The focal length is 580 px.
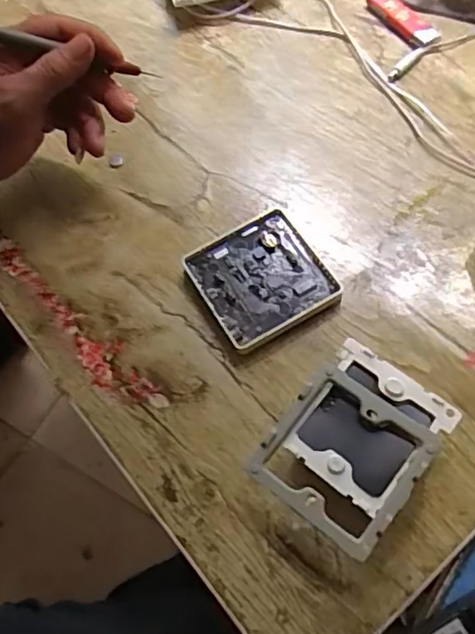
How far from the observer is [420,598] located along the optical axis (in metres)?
0.334

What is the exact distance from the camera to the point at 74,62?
1.255 ft

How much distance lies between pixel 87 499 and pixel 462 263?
2.120 feet

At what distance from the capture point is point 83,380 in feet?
1.316

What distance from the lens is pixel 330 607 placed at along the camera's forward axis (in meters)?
0.328

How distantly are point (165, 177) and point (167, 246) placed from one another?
0.068 meters

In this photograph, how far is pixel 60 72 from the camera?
383 millimetres

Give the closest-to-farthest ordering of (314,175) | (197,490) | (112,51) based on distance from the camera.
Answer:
1. (197,490)
2. (112,51)
3. (314,175)

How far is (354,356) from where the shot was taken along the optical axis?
0.365m

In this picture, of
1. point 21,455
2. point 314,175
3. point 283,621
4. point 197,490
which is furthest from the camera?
point 21,455

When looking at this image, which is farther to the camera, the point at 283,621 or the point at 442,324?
the point at 442,324

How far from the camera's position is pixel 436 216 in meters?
0.437

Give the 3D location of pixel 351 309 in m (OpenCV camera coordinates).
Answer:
(0.082, -0.005, 0.408)

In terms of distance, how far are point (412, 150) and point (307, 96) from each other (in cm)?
10.6

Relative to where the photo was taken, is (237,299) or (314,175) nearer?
(237,299)

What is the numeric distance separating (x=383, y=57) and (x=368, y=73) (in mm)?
23

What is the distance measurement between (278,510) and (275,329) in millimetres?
116

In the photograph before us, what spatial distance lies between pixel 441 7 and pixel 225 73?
0.686 feet

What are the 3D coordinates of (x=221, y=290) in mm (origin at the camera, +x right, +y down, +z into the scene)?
(-10, -17, 409)

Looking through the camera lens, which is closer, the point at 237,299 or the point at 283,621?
the point at 283,621

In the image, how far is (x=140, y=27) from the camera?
0.558 meters

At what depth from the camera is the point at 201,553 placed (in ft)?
1.133

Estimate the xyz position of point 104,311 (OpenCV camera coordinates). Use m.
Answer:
(-0.097, -0.003, 0.424)
